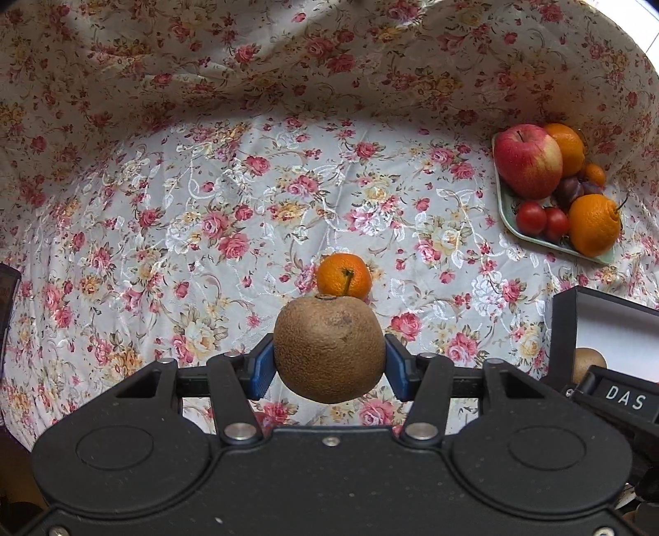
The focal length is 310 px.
**Question:** gripper aperture needed for the brown kiwi in cm? Round it.
**Answer:** Somewhere near 5 cm.

**Question:** Estimate depth: the brown kiwi. Measure in cm. Round it.
**Answer:** About 12 cm from the camera.

**Question:** What's the depth to the small tangerine in cm? Round it.
**Answer:** Approximately 23 cm.

